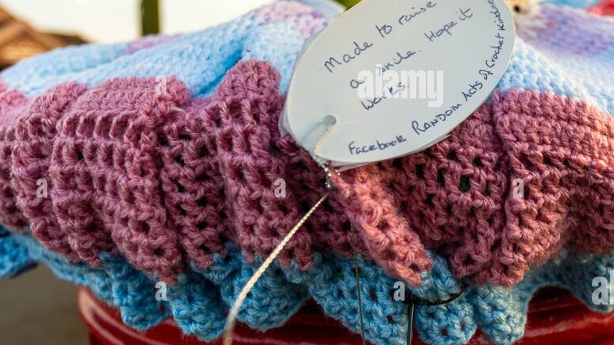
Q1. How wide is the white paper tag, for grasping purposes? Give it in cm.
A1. 8.9 centimetres

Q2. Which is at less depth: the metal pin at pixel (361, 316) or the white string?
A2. the white string

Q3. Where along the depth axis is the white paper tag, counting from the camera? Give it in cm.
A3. 42.5 centimetres

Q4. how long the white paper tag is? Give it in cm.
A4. 14.3 centimetres

